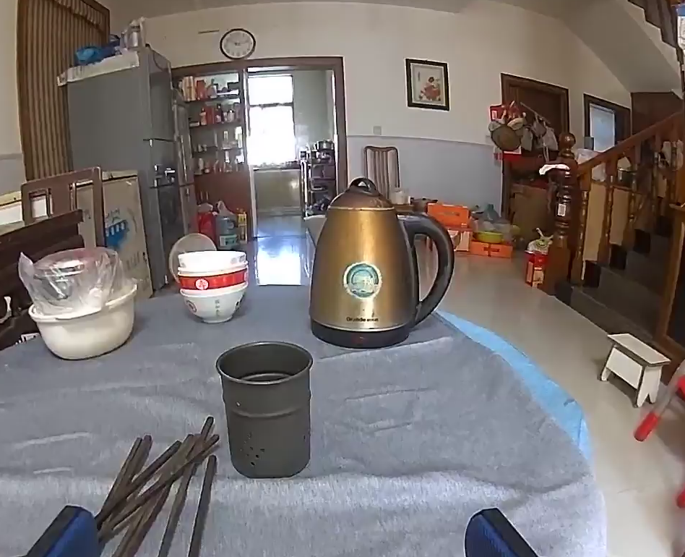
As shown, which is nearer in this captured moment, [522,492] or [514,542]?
[514,542]

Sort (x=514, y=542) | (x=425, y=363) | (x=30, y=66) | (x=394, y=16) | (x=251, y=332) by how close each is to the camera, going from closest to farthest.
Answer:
(x=514, y=542)
(x=425, y=363)
(x=251, y=332)
(x=30, y=66)
(x=394, y=16)

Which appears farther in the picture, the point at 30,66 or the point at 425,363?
the point at 30,66

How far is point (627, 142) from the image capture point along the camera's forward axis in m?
2.75

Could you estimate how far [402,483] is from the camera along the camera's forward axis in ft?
1.10

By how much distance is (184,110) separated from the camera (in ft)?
13.64

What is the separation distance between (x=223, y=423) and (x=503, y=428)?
0.975 feet

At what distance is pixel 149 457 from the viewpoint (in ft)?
1.21

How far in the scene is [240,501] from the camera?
1.046 ft

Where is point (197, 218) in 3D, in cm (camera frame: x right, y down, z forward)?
(-137.3, -62.3, 414.8)

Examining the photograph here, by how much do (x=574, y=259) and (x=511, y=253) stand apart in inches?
52.58

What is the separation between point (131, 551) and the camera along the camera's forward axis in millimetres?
252

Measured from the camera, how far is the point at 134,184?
8.295 ft

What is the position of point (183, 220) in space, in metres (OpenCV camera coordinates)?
(-1.328, -0.537, 3.635)

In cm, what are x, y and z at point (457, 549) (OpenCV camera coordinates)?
(9.2, 19.0, 27.4)

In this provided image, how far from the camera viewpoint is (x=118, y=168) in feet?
9.03

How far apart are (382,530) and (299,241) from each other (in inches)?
169.71

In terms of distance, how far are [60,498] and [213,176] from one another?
177.71 inches

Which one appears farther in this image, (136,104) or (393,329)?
(136,104)

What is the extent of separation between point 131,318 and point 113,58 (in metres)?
2.78

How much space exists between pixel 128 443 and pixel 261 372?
0.16m

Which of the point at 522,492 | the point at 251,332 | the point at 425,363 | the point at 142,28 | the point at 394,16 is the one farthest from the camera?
the point at 394,16

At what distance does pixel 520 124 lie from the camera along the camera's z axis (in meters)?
4.69
